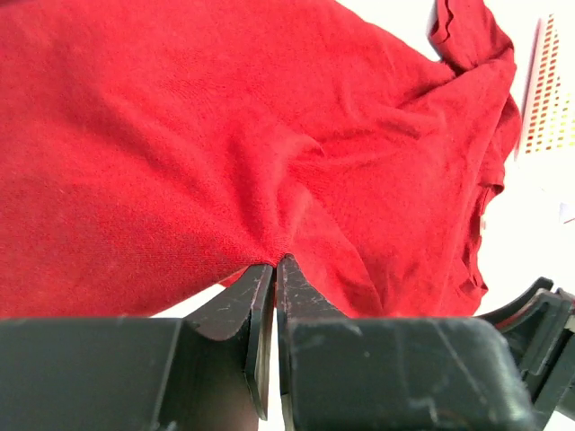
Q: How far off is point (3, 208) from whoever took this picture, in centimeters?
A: 14.9cm
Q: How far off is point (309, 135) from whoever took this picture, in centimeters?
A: 26.7cm
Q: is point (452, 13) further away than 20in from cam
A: no
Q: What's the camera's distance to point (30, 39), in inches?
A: 5.9in
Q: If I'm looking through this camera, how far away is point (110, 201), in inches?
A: 6.3in
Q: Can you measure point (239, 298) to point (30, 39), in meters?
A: 0.150m
